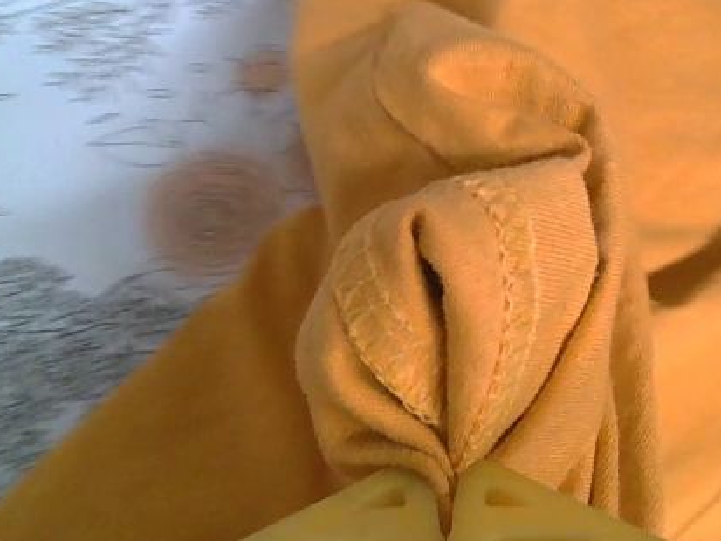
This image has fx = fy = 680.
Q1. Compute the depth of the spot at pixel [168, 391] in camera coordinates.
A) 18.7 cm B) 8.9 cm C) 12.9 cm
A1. A

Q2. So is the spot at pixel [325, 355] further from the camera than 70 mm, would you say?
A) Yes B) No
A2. A

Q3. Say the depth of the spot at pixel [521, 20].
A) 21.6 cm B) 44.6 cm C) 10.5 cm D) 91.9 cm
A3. A

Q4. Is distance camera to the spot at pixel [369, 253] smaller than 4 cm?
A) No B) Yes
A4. A

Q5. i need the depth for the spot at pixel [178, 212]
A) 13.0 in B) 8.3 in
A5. B

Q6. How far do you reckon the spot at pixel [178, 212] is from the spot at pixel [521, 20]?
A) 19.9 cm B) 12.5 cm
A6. B

